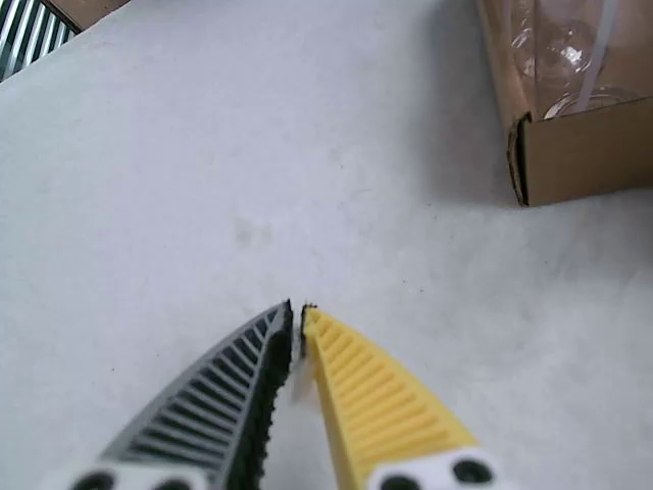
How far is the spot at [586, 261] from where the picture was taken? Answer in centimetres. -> Depth: 15.9 centimetres.
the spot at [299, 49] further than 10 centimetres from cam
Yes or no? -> Yes.
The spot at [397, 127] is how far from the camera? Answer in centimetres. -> Roughly 22.1 centimetres.
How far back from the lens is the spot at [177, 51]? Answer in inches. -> Estimated at 13.4 inches.
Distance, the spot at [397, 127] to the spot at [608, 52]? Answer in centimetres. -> Looks like 9.0 centimetres.
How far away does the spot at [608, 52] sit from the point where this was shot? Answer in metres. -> It's 0.188 metres away.
